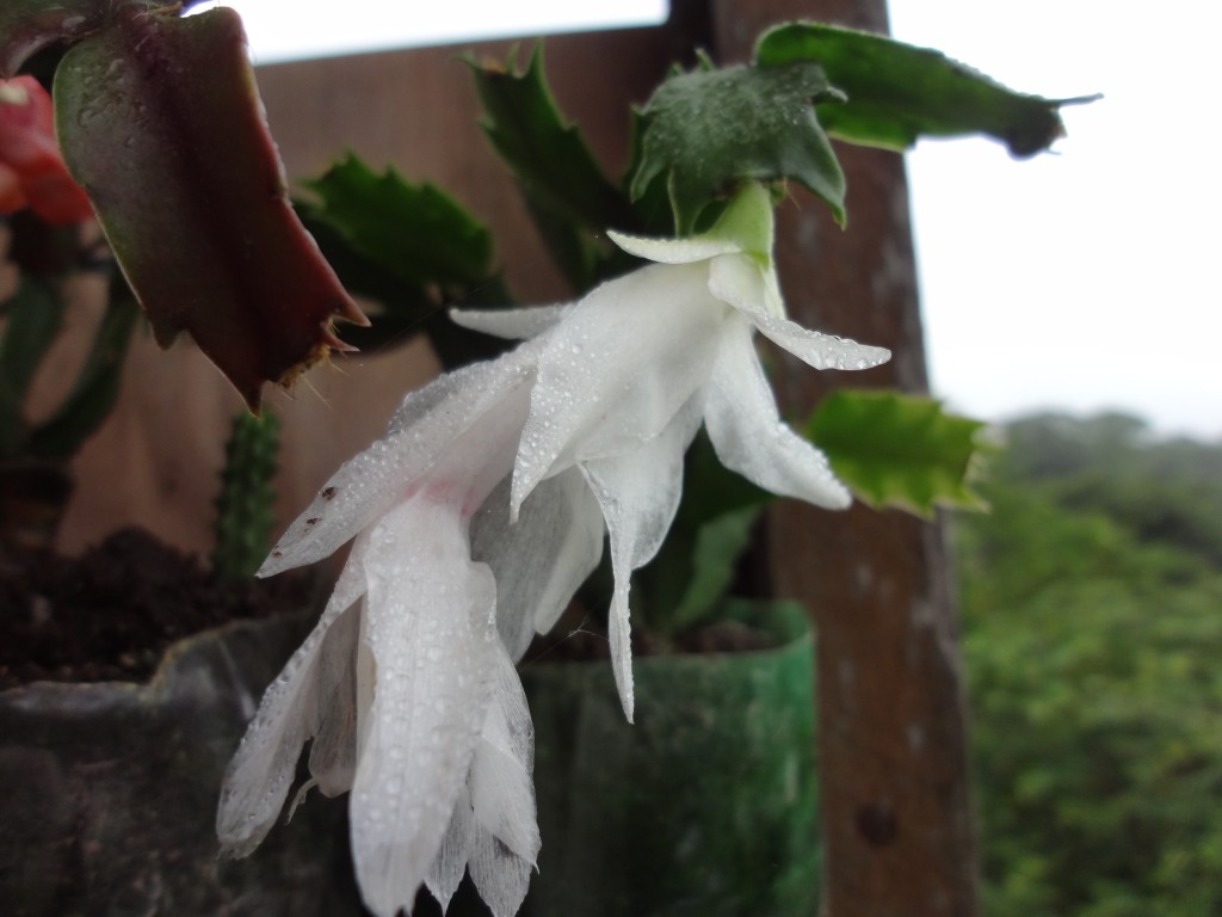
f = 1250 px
Query: depth from camera for pixel 738,734
Result: Roughly 16.1 centimeters from the viewpoint.
Query: farther from camera: pixel 696,738 or the curled white petal at 639,521?
Result: That's pixel 696,738.
Query: How far is pixel 451,401 from where the picture was taken?
Result: I'd estimate 11.4 centimeters.
Query: Let me know the depth of pixel 627,508.
Result: It's about 11.0 centimeters away.
Query: How far is the curled white petal at 639,521 away from pixel 451,401?
Result: Best guess: 2.0 centimeters.
Query: Pixel 738,734 from pixel 627,508, distance?
Result: Close to 6.2 centimeters.
